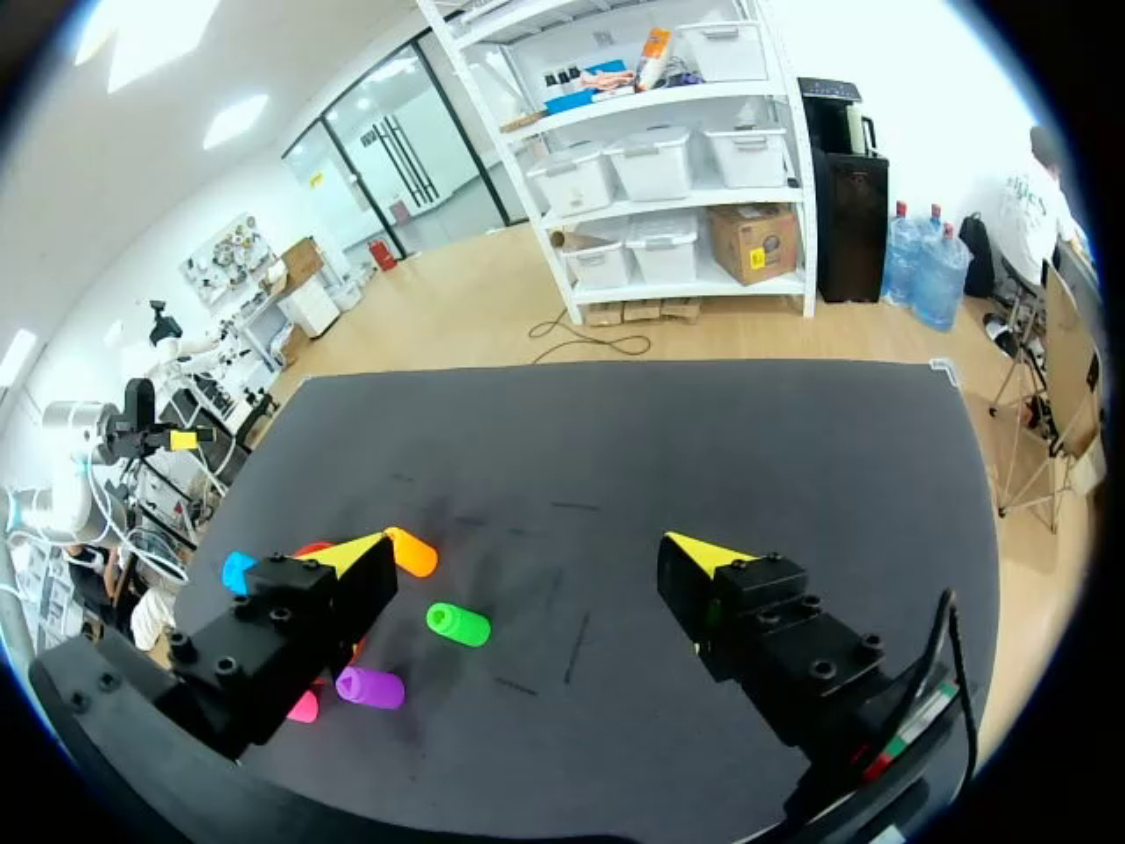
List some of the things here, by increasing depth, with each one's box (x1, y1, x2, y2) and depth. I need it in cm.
purple plastic cup: [336, 666, 406, 710], 20.2 cm
green plastic cup: [427, 603, 490, 647], 23.9 cm
white storage bin: [705, 128, 788, 188], 87.8 cm
white storage bin: [605, 127, 693, 200], 101.0 cm
white metal shelf: [541, 172, 803, 229], 104.0 cm
cardboard box: [708, 204, 800, 285], 111.6 cm
white storage bin: [527, 141, 613, 216], 116.3 cm
white storage bin: [626, 211, 698, 283], 129.7 cm
white metal shelf: [573, 255, 805, 304], 133.4 cm
cardboard box: [661, 297, 701, 324], 142.0 cm
white storage bin: [561, 220, 631, 290], 146.1 cm
cardboard box: [622, 299, 661, 322], 154.2 cm
cardboard box: [584, 302, 622, 327], 164.6 cm
cardboard box: [281, 237, 323, 288], 339.0 cm

